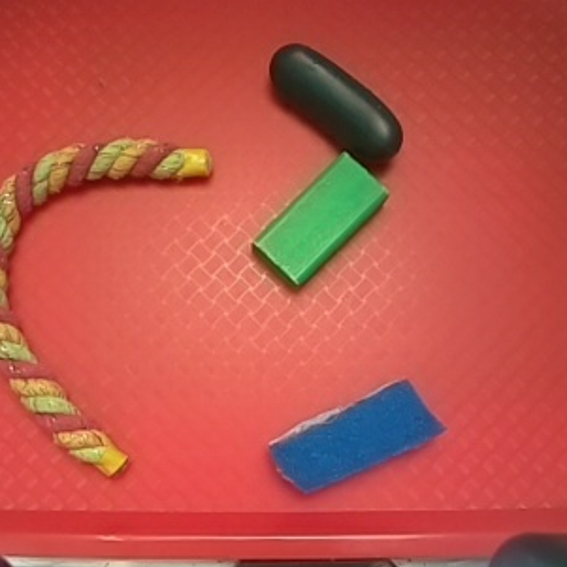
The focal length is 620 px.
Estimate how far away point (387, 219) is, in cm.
29.1
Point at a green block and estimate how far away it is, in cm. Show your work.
Position in the image: (321, 221)
Opposite edges: (273, 268), (368, 172)
Size in pixels = √((368 - 273)² + (268 - 172)²) = 135 px
Real size ≈ 6.2 cm
Distance from the camera = focal length · real size / size in pixels = 620 · 6.2 / 135 = 28.5 cm
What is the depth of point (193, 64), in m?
0.302
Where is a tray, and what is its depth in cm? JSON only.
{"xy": [223, 518], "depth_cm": 27.5}
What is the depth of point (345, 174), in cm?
27.8
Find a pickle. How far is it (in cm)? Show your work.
Position in the image: (338, 104)
Opposite edges: (273, 55), (396, 151)
Size in pixels = √((396 - 273)² + (151 - 55)²) = 156 px
Real size ≈ 7.3 cm
Distance from the camera = focal length · real size / size in pixels = 620 · 7.3 / 156 = 29.0 cm
